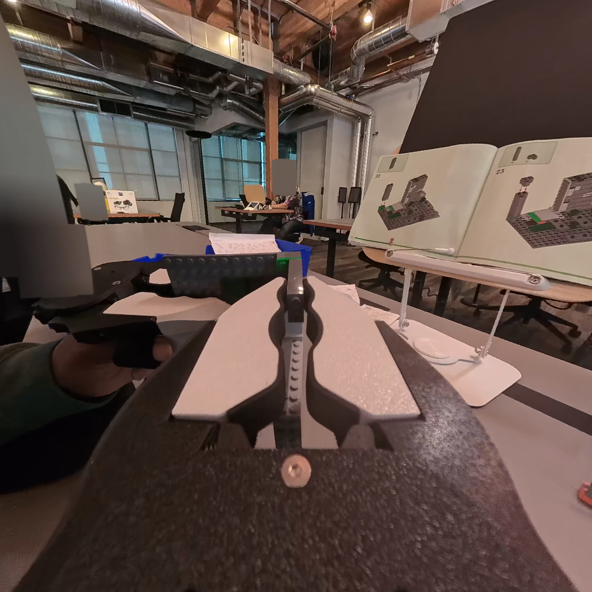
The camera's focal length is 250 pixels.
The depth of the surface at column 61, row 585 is 1.5 in.
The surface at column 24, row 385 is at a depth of 8.8 in.
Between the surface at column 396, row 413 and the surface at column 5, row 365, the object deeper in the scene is the surface at column 5, row 365.
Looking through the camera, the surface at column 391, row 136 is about 183.5 in away.
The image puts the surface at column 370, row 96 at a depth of 188.5 in.
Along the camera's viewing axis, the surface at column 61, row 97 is 191.5 in out.
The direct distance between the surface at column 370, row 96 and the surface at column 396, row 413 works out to 246.7 in.
